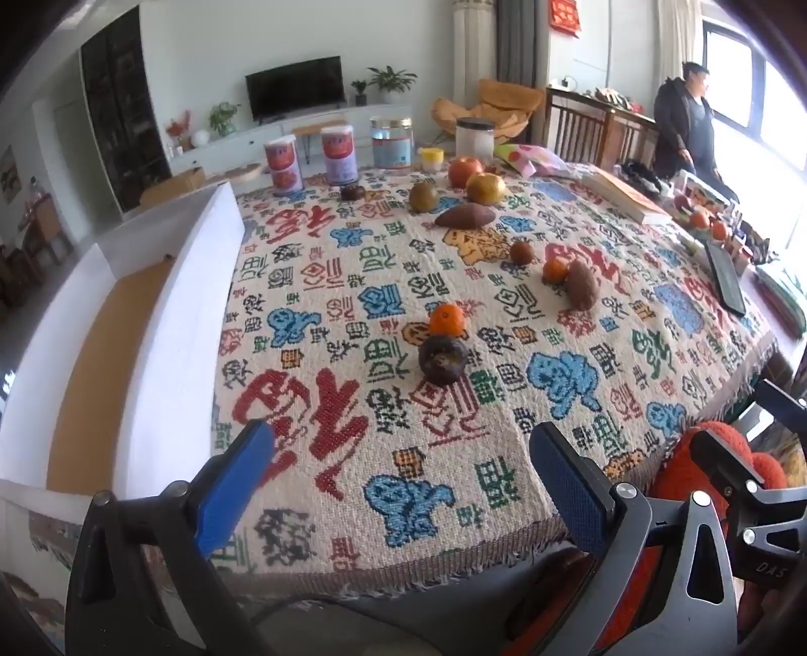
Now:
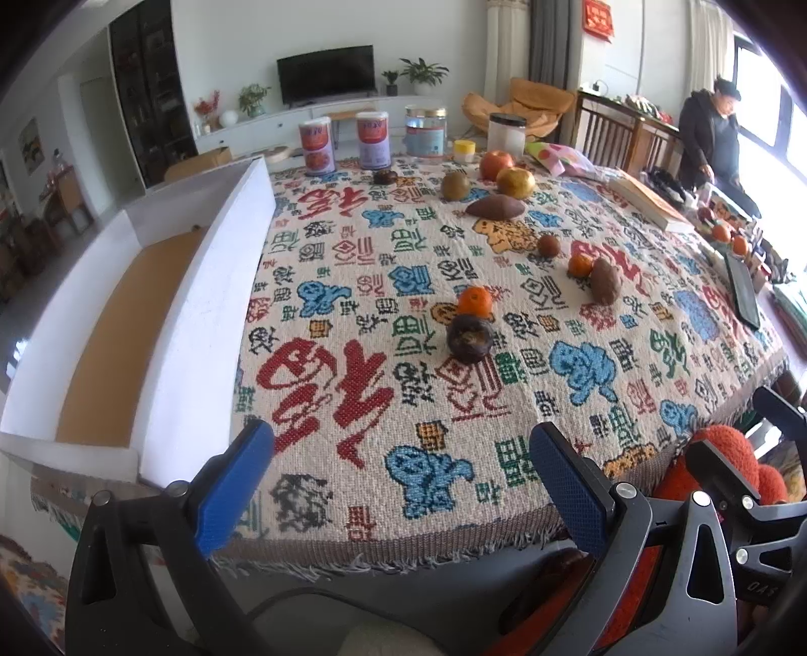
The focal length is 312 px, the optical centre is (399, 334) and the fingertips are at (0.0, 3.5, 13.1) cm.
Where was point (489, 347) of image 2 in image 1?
[463, 366]
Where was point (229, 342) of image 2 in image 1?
[203, 377]
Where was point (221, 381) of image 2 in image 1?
[198, 416]
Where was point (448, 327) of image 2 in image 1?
[420, 349]
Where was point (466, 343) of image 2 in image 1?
[438, 365]
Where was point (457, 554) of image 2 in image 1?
[444, 578]
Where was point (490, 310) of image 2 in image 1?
[463, 327]
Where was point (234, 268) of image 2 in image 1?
[204, 298]
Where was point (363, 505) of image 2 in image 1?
[345, 536]
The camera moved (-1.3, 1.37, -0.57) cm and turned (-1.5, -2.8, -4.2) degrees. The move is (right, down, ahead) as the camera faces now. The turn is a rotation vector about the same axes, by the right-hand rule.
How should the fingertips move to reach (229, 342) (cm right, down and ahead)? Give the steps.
In image 1: (203, 377)
Lens distortion: too large to triangulate
Depth ≈ 25.6 cm
Right of the camera ≈ -15.6 cm
Down from the camera ≈ 0.8 cm
Offset = (right, down, depth) − fingertips = (-15.6, 0.8, 25.6) − (0.0, 3.5, 13.1) = (-15.6, -2.7, 12.5) cm
Between the fingers? no
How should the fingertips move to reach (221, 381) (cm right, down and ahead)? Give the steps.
In image 1: (198, 416)
Lens distortion: too large to triangulate
Depth ≈ 22.8 cm
Right of the camera ≈ -14.9 cm
Down from the camera ≈ 4.0 cm
Offset = (right, down, depth) − fingertips = (-14.9, 4.0, 22.8) − (0.0, 3.5, 13.1) = (-14.9, 0.5, 9.7) cm
Between the fingers? no
